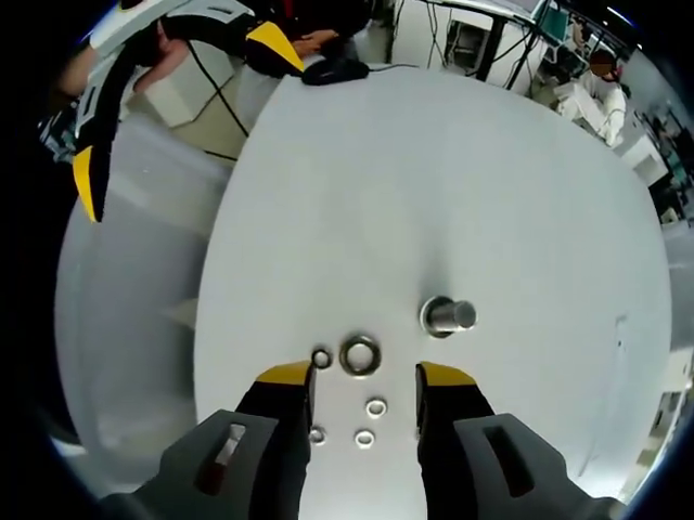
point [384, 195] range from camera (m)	0.221
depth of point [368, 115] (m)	0.254
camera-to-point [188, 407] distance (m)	0.198
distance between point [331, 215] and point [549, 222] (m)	0.264
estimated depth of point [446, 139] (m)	0.239
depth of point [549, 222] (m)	0.207
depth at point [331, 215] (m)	0.218
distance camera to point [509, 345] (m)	0.177
